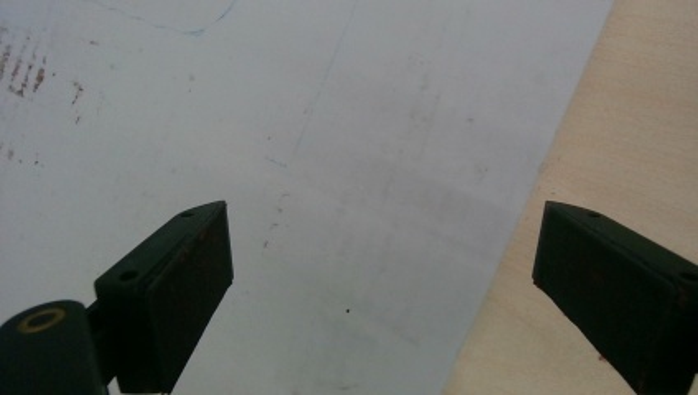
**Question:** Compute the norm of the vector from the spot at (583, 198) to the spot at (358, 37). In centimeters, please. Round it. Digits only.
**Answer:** 15

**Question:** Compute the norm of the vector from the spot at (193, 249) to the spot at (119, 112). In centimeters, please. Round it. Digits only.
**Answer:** 20

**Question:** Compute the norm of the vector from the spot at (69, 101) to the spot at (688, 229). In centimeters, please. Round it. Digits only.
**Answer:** 37

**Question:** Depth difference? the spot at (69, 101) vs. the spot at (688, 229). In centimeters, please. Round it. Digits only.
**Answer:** 6

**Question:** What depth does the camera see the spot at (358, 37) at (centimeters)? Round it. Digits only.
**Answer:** 20

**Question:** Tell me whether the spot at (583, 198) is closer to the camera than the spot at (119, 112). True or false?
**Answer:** true

